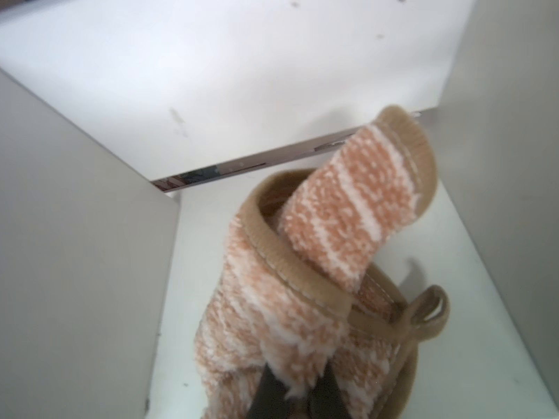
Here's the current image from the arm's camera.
I need to know if the tan striped cloth located at (322, 271) is closer than 20 cm to the camera. True or false?
Answer:
true
I need to know if the point at (551, 266) is closer than 6 cm to the camera. True or false?
Answer:
false
I need to know if the point at (88, 146) is closer than 30 cm to the camera. True or false?
Answer:
true
I need to know if the point at (94, 60) is closer than 19 cm to the camera. True or false?
Answer:
true
I need to know if the point at (291, 94) is closer than 8.4 cm to the camera. True or false?
Answer:
false
I need to know if the point at (67, 166) is closer than 30 cm to the camera. True or false?
Answer:
true
